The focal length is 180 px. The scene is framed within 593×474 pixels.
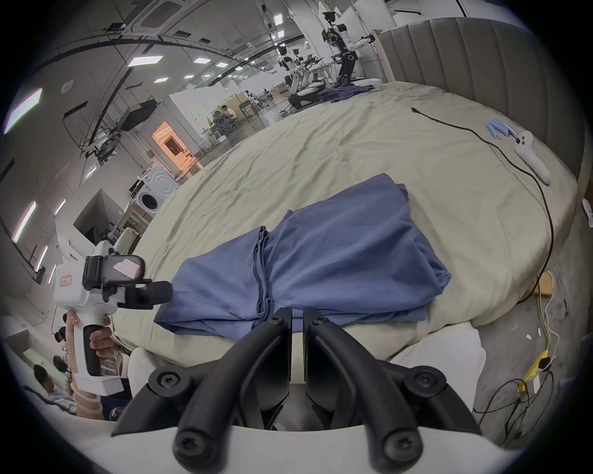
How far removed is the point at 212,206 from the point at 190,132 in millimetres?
7432

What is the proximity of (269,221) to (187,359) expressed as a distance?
0.28 meters

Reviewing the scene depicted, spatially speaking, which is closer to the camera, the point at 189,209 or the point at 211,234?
the point at 211,234

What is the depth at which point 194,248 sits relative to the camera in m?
0.38

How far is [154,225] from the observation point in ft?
2.80

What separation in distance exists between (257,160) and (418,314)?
60.2 cm

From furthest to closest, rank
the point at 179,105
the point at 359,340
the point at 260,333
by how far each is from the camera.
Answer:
the point at 179,105, the point at 359,340, the point at 260,333

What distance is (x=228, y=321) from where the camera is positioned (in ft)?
0.64

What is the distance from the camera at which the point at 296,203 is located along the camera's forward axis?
11.95 inches

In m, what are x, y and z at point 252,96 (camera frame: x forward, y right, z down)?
(5.077, -1.662, -5.301)

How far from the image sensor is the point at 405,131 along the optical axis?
1.000 feet

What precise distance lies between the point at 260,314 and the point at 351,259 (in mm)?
113

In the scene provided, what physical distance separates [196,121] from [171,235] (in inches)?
292.20

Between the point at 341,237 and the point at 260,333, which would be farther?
the point at 341,237

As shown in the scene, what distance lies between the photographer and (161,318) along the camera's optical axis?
0.22 m

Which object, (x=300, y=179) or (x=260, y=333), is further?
(x=300, y=179)

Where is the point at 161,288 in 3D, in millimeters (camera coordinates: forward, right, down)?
(214, -209, 79)

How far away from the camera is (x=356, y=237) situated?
173 millimetres

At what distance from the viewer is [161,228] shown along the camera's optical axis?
2.253 feet

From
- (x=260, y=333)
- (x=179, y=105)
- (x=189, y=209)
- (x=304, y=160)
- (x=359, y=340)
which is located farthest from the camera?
(x=179, y=105)

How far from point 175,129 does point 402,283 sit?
321.39 inches

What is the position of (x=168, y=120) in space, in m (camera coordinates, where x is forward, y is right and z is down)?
(4.675, -5.035, -4.631)

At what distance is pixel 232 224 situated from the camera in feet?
1.18
